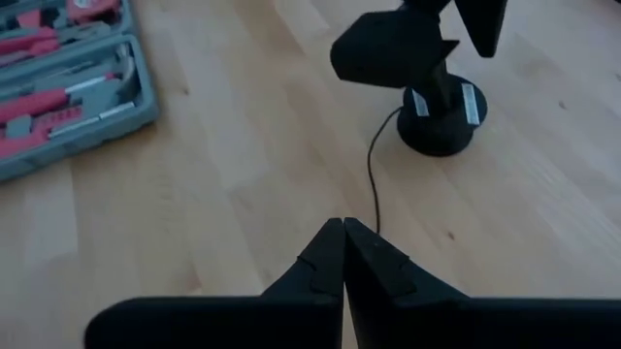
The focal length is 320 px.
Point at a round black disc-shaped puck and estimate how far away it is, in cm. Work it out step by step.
Pixel: (439, 135)
Opposite edges: (399, 130), (486, 104)
Apparent span = √((486 − 399)² + (130 − 104)²) = 91 px
True span ≈ 7.6 cm
Distance = focal length × true span ÷ apparent span = 320 × 7.6 ÷ 91 = 26.7 cm
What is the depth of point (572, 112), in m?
0.29
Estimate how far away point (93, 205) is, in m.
0.27
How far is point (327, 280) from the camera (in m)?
0.06
